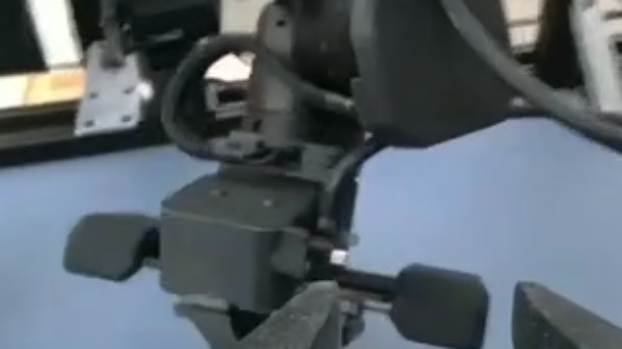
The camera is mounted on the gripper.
How far is the spot at pixel (377, 340) from where the picture was taken?
=> 14.3 in
I need to know if the spot at pixel (20, 149) is closer than 10 in to the camera. Answer yes or no.
=> no
The spot at pixel (120, 120) or the spot at pixel (330, 69): which one is farther away from the camera?
=> the spot at pixel (120, 120)
